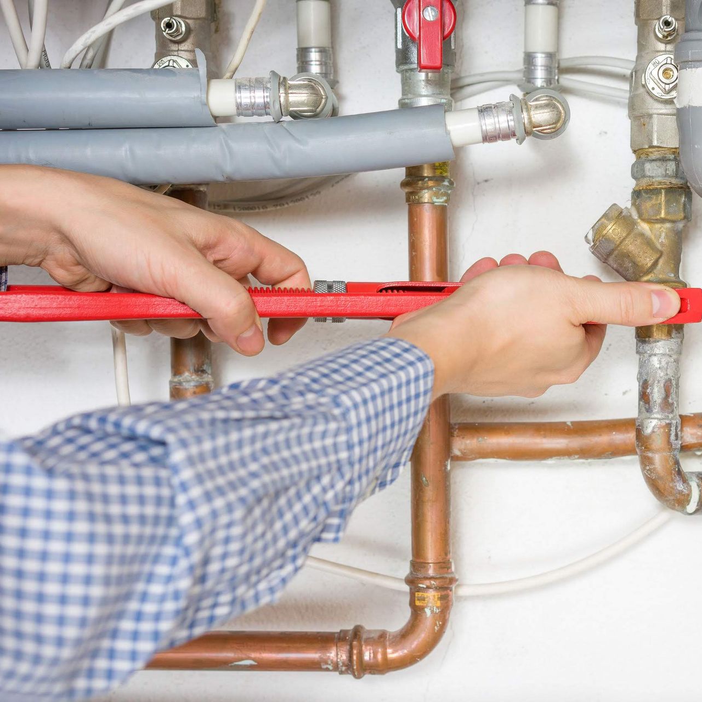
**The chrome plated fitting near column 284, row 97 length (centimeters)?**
7.0 cm

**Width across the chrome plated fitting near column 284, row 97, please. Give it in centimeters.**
2.6 cm

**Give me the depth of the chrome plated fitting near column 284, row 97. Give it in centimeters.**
72.6 cm

